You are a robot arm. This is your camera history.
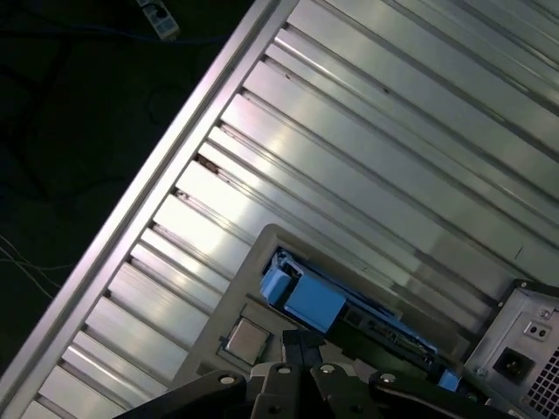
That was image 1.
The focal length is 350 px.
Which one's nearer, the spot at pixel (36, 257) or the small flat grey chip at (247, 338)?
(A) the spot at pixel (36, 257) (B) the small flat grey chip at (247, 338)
B
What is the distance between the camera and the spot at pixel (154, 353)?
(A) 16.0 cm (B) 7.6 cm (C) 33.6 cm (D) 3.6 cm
C
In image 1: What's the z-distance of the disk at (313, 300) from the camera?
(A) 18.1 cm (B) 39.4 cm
A
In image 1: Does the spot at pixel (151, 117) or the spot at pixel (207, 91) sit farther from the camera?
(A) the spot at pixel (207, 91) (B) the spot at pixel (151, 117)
B
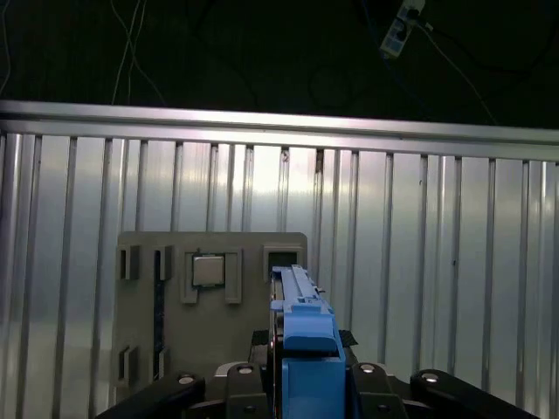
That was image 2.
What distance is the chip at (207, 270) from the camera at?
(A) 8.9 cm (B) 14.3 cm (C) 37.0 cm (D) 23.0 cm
C
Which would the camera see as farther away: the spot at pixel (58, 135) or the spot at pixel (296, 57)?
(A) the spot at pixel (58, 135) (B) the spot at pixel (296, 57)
B
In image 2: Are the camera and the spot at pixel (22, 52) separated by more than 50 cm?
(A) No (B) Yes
B
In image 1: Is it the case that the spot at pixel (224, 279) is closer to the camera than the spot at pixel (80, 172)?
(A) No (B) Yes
B
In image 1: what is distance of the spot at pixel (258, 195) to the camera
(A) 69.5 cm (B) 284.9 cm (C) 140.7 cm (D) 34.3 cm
D
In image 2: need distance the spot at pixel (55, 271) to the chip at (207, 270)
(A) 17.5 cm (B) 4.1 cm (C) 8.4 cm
A
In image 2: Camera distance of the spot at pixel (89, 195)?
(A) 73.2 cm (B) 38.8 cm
B
